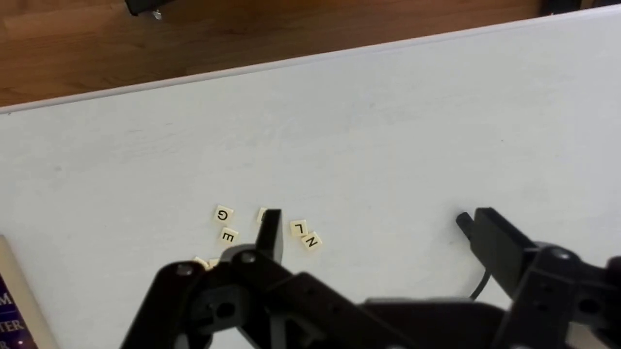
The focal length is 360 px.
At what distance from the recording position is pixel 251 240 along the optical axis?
0.412m

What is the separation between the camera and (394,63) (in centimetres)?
35.1

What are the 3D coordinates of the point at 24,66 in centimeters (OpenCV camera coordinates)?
(-82.2, -31.5, 101.5)

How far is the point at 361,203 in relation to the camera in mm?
397

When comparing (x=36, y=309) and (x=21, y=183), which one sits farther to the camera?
(x=36, y=309)

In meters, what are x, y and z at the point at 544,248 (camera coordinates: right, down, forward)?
(0.079, 0.024, 0.121)

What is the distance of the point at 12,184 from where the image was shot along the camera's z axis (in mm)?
396

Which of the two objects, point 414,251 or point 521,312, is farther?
point 414,251

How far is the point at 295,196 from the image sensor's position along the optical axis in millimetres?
395

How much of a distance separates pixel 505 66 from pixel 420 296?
0.273 meters

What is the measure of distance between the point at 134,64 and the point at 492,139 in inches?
38.62

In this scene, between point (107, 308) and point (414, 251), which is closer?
point (414, 251)

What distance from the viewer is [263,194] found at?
1.296ft

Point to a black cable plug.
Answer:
[464,223]

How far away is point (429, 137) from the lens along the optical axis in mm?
373

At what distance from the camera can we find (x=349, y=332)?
7.5cm

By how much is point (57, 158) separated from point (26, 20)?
88.1cm

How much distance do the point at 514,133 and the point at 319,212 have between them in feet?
0.728
